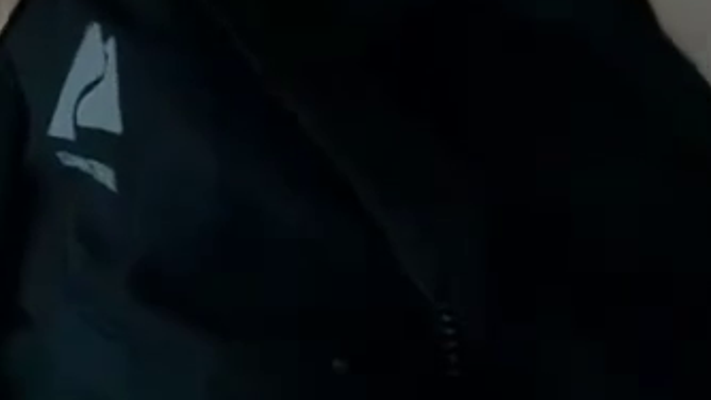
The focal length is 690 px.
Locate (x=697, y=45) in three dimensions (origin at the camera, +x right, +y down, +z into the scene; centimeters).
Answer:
(10.1, -4.6, 20.0)

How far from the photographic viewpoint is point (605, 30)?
0.702 ft

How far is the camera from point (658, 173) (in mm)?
188

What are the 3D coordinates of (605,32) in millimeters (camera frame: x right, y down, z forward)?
(79, -53, 214)

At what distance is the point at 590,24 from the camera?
0.217m

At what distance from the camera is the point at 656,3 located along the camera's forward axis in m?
0.211

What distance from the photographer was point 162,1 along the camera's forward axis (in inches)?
7.21

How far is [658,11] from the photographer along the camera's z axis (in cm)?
21.0

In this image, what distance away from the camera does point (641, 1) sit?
0.213 meters

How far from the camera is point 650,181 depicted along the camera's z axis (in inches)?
7.38

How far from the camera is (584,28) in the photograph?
0.217 meters
